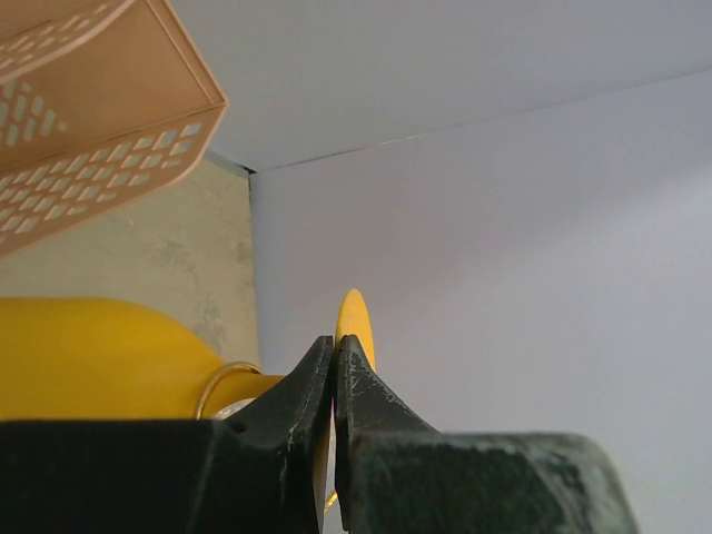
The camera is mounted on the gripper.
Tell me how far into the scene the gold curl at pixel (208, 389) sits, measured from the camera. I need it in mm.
approximately 166 mm
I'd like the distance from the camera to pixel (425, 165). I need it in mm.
approximately 789 mm
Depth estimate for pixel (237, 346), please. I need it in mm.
approximately 738 mm
